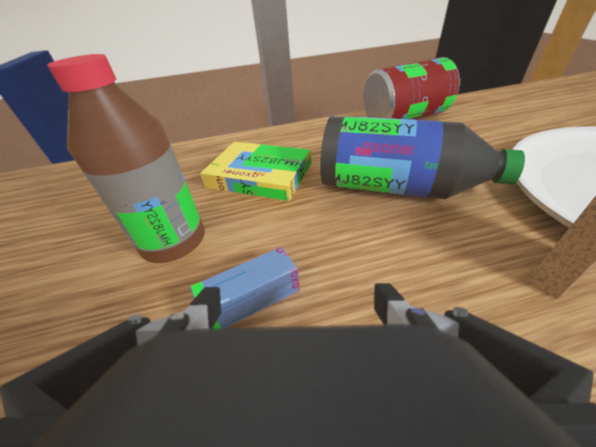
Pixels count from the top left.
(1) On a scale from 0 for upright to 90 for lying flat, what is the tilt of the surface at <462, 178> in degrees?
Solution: 4°
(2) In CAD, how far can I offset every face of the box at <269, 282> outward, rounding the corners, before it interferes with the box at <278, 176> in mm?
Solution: 88 millimetres
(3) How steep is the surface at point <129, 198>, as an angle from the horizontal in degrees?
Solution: 90°
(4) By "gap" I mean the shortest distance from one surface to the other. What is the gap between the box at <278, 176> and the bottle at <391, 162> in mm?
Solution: 28 millimetres
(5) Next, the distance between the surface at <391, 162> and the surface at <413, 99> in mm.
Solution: 177 millimetres
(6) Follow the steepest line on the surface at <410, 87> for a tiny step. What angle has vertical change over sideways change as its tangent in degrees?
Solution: 58°
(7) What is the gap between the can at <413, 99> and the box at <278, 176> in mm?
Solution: 126 millimetres
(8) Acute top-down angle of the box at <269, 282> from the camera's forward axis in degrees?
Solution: 65°
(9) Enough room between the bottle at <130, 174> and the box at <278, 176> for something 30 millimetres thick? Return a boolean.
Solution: True
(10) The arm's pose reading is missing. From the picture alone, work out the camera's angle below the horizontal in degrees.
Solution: 42°
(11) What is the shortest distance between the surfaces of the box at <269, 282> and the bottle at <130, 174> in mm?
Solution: 59 millimetres
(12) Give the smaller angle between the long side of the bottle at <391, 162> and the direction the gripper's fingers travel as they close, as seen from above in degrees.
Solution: 19°
